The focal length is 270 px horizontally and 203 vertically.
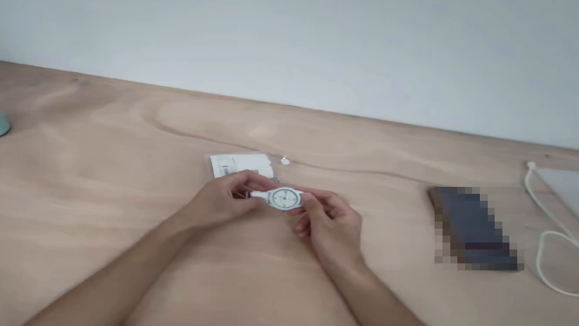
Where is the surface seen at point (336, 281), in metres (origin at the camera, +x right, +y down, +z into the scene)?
(0.053, 0.182, 0.325)

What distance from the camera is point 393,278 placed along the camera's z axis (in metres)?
0.381

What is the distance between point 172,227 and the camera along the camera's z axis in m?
0.276

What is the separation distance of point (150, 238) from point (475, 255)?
430mm

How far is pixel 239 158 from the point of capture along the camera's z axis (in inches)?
17.24

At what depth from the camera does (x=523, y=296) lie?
0.419m

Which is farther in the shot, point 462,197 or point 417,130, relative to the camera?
point 417,130

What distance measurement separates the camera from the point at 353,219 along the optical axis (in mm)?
345

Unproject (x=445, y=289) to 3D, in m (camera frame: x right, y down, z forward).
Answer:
(0.190, 0.213, 0.389)

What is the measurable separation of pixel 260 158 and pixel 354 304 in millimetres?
281

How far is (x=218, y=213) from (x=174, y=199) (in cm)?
9.7

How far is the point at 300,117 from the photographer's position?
578mm

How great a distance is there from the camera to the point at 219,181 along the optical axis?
1.076 feet

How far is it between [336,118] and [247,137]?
20.1 centimetres

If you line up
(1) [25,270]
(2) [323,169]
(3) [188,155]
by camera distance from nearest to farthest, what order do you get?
(1) [25,270], (3) [188,155], (2) [323,169]

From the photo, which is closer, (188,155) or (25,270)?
(25,270)

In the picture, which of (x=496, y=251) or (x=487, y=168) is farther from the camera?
(x=487, y=168)

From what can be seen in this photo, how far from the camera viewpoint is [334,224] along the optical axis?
1.085 feet

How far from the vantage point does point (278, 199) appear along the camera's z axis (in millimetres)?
371

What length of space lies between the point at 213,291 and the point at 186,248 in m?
0.072

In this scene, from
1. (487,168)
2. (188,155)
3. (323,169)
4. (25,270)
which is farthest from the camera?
(487,168)

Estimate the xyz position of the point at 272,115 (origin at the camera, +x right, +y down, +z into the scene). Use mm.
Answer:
(-37, -119, 556)

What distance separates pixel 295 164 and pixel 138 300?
347 millimetres
